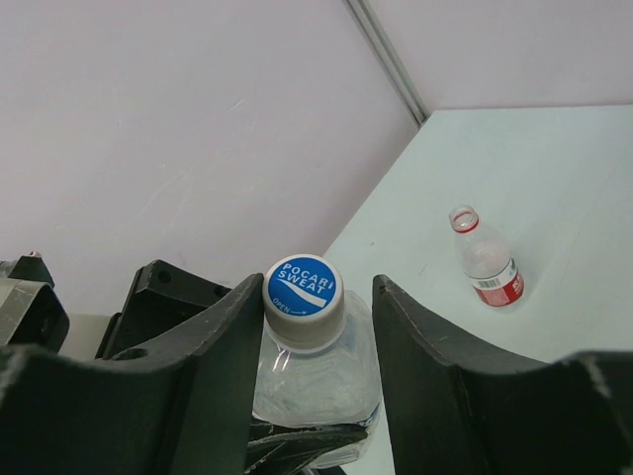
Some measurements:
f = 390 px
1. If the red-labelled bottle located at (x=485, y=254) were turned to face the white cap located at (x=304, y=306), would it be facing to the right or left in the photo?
left
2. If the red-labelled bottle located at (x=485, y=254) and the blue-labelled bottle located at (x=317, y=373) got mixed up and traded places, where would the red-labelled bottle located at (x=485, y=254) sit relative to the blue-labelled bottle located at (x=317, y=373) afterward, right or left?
left
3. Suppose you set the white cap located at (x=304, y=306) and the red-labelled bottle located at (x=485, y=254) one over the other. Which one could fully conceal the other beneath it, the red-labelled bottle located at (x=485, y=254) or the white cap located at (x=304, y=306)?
the red-labelled bottle
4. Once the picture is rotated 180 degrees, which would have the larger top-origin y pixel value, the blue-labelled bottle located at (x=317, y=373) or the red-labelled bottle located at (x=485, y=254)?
the red-labelled bottle
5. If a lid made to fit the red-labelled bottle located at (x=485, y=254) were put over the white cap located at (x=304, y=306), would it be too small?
no
